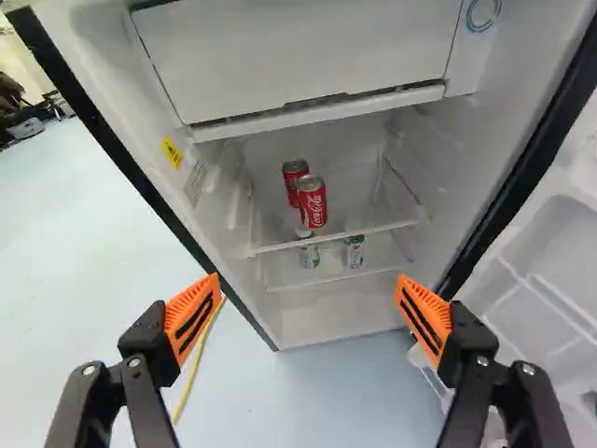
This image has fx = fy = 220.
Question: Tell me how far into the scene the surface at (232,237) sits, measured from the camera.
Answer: approx. 40.7cm

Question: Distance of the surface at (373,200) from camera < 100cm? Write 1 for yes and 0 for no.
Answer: 1

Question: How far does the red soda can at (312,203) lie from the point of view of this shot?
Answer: approx. 42.9cm

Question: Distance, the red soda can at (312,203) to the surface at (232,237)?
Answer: approx. 16.2cm

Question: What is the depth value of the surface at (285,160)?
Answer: approx. 61.3cm

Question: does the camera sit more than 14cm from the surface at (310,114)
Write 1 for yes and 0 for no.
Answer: 1

